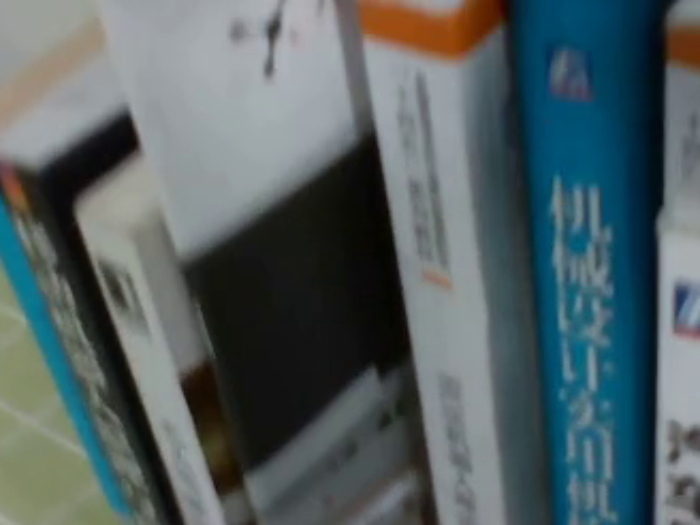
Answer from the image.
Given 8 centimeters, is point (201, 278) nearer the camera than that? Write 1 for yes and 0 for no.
0
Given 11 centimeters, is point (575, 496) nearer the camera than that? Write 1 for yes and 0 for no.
0
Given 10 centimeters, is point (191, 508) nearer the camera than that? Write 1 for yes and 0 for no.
0
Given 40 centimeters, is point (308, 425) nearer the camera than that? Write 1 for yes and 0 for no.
1
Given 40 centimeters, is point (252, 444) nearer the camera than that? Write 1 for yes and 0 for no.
1
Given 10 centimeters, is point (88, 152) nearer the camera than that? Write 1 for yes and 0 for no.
0
